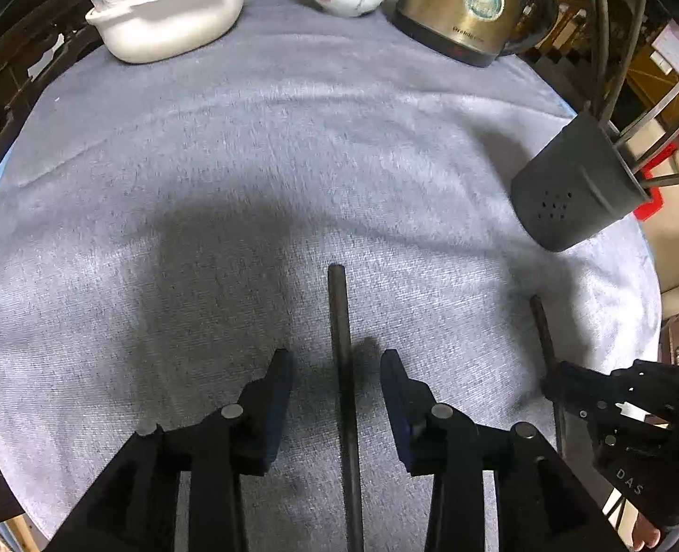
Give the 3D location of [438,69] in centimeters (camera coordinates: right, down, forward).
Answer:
(11.2, -23.2, 24.8)

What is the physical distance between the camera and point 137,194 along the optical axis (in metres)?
0.14

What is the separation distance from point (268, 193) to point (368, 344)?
0.10m

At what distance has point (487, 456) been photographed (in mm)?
64

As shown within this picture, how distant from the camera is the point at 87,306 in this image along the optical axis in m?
0.11

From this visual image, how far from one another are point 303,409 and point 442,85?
30.5cm

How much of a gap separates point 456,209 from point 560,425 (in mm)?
176

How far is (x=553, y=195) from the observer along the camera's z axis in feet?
0.50

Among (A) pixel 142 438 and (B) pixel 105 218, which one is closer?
(A) pixel 142 438

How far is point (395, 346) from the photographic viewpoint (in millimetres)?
139

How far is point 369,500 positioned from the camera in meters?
0.11

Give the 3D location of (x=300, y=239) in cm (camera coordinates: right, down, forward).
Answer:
(-2.0, -1.9, 14.6)

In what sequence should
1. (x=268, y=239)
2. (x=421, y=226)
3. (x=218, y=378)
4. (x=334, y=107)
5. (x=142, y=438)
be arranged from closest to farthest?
1. (x=142, y=438)
2. (x=218, y=378)
3. (x=268, y=239)
4. (x=421, y=226)
5. (x=334, y=107)

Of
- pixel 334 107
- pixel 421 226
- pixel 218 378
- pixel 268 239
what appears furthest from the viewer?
pixel 334 107

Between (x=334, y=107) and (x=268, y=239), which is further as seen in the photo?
(x=334, y=107)

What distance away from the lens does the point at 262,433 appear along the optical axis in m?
0.07

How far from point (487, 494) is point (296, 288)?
0.17 metres

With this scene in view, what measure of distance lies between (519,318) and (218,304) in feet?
0.58

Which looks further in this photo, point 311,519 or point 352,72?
point 352,72

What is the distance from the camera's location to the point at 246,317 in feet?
0.42

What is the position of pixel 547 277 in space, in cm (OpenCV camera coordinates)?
(15.8, 0.0, 17.7)

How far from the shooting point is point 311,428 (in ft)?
0.39

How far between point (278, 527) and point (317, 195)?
178mm
